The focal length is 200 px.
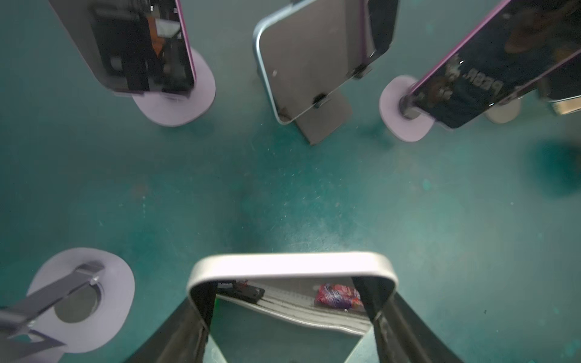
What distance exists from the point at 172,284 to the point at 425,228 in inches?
11.98

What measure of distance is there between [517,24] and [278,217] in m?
0.250

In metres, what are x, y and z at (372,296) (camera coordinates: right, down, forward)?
(0.030, 0.041, 0.072)

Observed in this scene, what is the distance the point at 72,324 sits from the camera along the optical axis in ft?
0.599

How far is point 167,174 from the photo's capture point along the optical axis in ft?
0.691

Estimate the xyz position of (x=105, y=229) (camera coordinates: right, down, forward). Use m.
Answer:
(-0.175, 0.050, 0.196)

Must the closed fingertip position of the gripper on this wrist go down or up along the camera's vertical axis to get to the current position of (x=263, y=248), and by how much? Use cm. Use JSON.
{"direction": "down", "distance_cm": 2.5}

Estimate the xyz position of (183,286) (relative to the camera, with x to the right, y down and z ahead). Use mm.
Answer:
(-104, 105, 205)

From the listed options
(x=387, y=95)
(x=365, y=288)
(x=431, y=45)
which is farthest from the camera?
(x=431, y=45)

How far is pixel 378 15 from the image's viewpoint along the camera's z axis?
17.2 cm

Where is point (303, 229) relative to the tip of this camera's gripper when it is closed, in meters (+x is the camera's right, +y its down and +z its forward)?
(0.019, 0.008, 0.140)

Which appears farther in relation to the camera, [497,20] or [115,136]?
[115,136]

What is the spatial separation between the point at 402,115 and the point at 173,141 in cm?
28.3

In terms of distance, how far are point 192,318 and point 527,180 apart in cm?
46.7

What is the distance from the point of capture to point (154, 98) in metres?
0.213

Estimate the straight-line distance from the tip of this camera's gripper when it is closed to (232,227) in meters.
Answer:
0.138

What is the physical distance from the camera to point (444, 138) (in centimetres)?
28.7

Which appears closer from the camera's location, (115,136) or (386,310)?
(386,310)

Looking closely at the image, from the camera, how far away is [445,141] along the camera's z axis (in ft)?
0.942

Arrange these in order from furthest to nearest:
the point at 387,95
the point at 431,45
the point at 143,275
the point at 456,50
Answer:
the point at 431,45 > the point at 387,95 > the point at 143,275 > the point at 456,50

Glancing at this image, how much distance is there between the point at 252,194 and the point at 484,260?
32.8 cm

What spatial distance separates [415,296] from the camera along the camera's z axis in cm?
25.5

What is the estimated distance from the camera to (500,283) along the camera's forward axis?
0.283 meters

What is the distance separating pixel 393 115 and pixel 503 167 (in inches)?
7.72

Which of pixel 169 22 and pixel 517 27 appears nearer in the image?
pixel 169 22

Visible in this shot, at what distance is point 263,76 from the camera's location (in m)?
0.139

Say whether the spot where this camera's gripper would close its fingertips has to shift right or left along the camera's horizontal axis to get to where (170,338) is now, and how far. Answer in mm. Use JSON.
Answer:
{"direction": "left", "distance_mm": 36}
